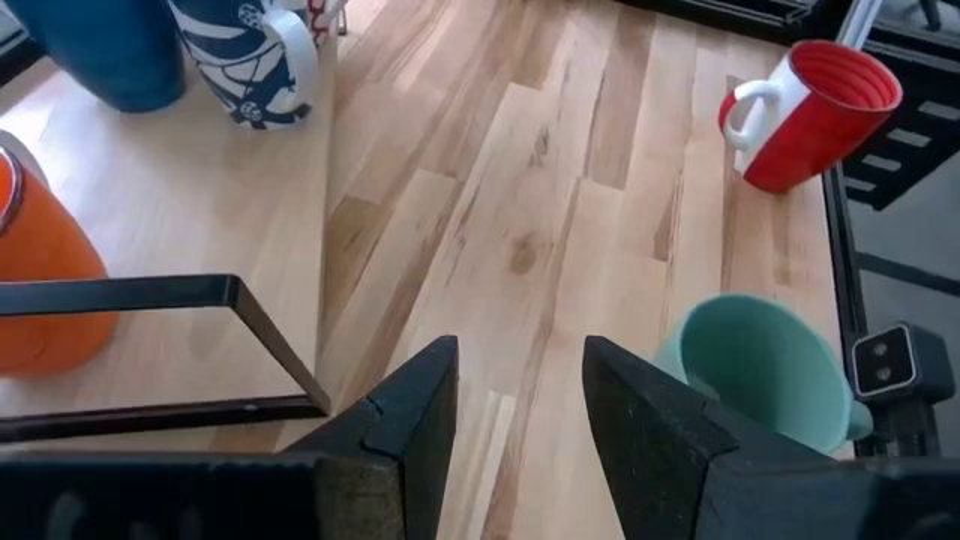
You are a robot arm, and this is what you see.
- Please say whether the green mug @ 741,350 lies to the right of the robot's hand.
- Yes
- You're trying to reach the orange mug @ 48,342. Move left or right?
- Left
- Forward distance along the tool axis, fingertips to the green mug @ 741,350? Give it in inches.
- Approx. 6.3 inches
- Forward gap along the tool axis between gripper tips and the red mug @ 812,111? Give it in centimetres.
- Approx. 29.3 centimetres
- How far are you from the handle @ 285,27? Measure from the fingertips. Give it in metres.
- Approx. 0.264 metres
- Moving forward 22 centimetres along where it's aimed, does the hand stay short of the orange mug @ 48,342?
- No
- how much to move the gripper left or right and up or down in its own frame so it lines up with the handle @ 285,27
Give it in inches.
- 4.9 inches to the left, 3.7 inches up
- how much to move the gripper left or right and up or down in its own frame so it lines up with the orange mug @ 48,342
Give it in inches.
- 8.7 inches to the left, 2.2 inches down
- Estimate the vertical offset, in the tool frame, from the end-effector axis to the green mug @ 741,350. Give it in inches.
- 3.4 inches down
